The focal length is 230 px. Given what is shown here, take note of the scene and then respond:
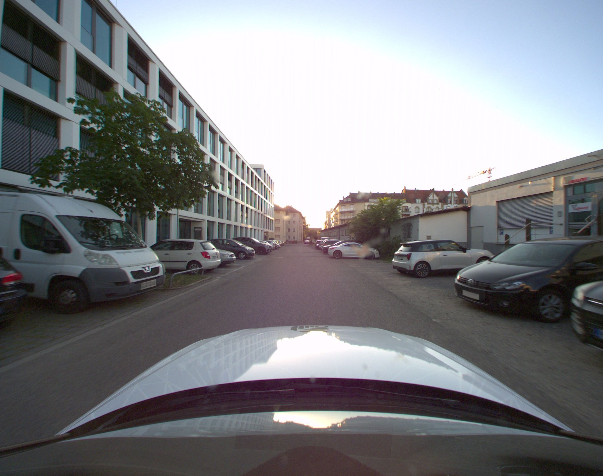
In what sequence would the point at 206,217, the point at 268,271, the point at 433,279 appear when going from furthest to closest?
the point at 206,217, the point at 268,271, the point at 433,279

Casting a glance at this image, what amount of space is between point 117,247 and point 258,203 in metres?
41.5

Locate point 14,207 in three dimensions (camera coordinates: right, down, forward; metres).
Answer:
(-5.93, -0.63, 4.90)

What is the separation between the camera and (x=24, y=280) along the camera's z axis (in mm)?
3808

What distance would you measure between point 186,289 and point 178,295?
2.14 feet

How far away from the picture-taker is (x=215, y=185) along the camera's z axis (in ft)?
29.4

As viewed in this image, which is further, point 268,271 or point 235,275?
point 268,271

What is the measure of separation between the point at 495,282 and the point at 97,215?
9.09 m

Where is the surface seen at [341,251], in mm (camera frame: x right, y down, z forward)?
(3281, 1066, 18782)

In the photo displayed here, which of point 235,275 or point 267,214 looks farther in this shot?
point 267,214

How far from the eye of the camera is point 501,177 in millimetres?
13334

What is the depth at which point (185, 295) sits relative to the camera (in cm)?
642

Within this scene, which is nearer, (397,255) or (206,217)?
(397,255)

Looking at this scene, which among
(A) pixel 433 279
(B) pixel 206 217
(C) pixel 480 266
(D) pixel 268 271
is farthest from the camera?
(B) pixel 206 217

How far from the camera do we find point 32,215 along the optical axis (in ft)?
16.4

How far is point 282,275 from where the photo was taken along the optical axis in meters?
9.83

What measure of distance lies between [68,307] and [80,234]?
4.88 feet

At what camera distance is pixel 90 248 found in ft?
16.2

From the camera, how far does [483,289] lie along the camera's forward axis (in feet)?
15.4

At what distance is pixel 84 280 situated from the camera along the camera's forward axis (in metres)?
4.90

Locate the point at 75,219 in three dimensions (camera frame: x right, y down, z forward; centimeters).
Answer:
(-582, -47, 608)

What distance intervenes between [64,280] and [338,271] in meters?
8.82

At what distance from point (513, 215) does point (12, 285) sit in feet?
61.8
